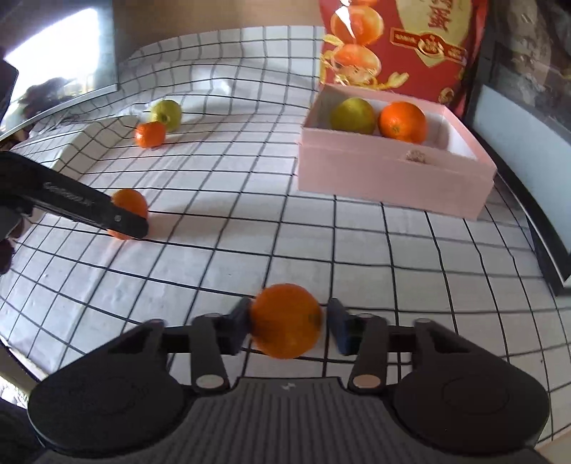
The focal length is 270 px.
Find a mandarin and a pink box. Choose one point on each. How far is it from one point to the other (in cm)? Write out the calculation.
Mandarin: pixel (284, 311), depth ≈ 12.0 cm
Pink box: pixel (338, 163), depth ≈ 23.1 cm
Offset across the image ≈ 11.2 cm
Depth offset = 23.1 - 12.0 = 11.1 cm
Distance = √(offset across the image² + depth offset²) = √(11.2² + 11.1²) = 15.8 cm
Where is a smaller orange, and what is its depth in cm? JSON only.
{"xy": [149, 134], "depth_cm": 32.4}
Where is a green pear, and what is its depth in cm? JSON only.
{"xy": [167, 111], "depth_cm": 35.3}
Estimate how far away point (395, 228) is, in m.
0.226
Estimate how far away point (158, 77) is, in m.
0.426
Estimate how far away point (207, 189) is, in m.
0.269
